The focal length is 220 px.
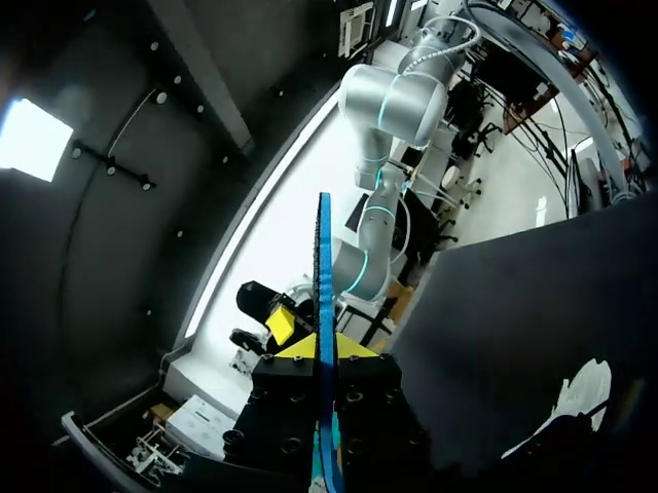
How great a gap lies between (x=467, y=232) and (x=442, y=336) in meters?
1.990

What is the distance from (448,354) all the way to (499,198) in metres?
1.993

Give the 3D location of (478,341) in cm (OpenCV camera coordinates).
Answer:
(37.8, 22.4, 41.2)

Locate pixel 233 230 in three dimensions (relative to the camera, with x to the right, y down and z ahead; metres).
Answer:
(-1.338, -0.307, 2.912)

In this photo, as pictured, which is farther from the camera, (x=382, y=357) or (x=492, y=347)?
(x=492, y=347)

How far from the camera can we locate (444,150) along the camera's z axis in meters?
3.309

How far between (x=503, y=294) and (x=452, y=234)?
2.333 m

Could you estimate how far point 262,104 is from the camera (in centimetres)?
277.8

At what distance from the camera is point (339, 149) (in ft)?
10.984

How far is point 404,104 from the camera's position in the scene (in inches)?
10.63

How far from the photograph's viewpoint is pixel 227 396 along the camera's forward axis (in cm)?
265.8

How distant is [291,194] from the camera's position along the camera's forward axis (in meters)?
3.296

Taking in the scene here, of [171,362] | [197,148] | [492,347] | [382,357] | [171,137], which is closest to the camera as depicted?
[382,357]

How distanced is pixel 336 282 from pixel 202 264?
3.124 m

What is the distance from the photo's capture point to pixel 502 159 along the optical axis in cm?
175.8

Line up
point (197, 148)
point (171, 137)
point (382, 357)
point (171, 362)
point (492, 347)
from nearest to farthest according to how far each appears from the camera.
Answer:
point (382, 357), point (492, 347), point (171, 137), point (197, 148), point (171, 362)

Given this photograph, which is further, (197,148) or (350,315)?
(350,315)

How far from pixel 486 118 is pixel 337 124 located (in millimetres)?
2671

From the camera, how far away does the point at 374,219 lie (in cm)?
53.4

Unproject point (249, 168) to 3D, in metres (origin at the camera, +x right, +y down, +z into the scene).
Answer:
(-1.199, -1.280, 3.028)

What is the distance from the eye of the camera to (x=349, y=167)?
3.317 m

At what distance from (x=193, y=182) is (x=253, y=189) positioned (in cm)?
90.3

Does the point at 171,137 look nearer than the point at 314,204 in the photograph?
Yes
